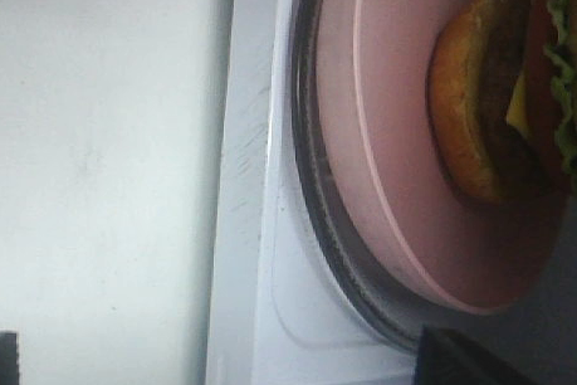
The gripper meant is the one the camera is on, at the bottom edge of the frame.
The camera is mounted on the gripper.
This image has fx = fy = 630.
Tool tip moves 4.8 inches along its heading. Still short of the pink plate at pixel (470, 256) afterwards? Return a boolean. True
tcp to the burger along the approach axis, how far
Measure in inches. ~6.7 inches.
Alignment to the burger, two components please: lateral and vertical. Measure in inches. 5.3 inches to the right and 1.0 inches up.
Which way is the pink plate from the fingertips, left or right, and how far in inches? 4.9 inches to the right.
